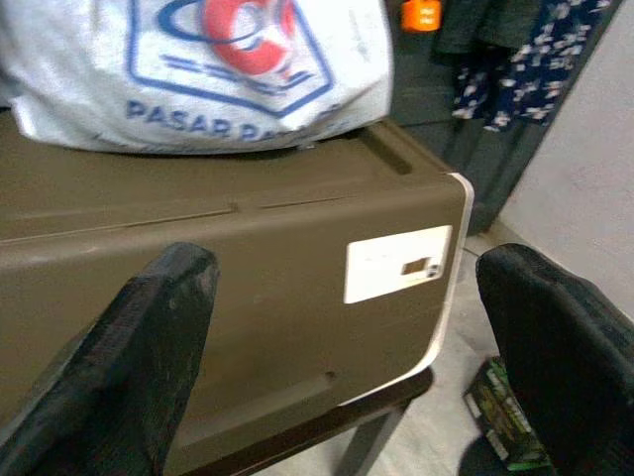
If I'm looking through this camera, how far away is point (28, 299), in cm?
about 20.5 cm
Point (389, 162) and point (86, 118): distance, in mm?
about 240 mm
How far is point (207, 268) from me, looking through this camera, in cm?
about 9.3 cm
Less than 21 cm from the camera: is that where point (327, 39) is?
nope
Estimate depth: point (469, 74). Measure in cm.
about 87.2 cm
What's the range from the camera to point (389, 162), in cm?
about 36.1 cm
